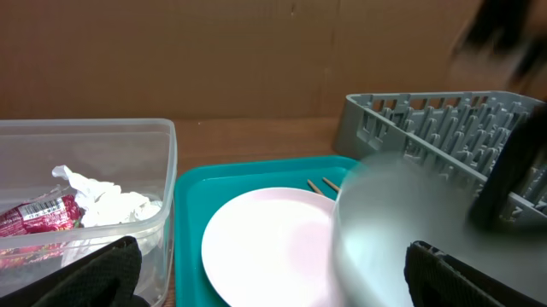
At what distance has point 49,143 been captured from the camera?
12.12 inches

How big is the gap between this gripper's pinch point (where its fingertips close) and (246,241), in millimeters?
224

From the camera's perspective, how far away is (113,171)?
0.349 meters

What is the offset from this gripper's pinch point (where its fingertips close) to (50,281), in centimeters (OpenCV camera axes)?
(-4.9, -0.5, -3.3)

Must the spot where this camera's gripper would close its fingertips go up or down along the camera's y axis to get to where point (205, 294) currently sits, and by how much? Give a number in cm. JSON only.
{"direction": "down", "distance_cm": 9.6}

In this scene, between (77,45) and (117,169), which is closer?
(117,169)

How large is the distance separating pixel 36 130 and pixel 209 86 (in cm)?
32.8

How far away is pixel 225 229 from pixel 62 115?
1.491 feet

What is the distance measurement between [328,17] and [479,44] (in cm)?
46.6

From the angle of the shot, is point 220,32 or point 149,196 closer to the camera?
point 149,196

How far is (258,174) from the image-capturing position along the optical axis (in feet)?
1.413

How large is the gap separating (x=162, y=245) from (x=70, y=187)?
0.525ft

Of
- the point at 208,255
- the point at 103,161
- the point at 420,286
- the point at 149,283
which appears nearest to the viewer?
the point at 420,286

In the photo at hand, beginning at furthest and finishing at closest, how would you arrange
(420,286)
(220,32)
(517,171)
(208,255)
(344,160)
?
(220,32) → (344,160) → (208,255) → (517,171) → (420,286)

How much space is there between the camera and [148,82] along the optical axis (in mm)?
544

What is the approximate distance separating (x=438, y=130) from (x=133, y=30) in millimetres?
649

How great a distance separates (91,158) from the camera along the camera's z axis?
1.083 ft

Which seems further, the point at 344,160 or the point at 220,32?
the point at 220,32

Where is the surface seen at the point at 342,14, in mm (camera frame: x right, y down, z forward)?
(140, -290, 572)

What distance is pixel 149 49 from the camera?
1.692 feet

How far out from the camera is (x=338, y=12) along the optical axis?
1.864 ft

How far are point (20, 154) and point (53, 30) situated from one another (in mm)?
281

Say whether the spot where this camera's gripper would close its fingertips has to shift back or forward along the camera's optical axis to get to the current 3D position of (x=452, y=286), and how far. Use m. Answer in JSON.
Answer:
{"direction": "back", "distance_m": 0.023}

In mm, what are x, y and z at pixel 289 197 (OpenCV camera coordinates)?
(19, 57, 366)

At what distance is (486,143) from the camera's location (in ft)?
1.981

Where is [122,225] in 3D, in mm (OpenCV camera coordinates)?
(-102, 48, 185)

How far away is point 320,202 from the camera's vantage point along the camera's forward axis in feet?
1.182
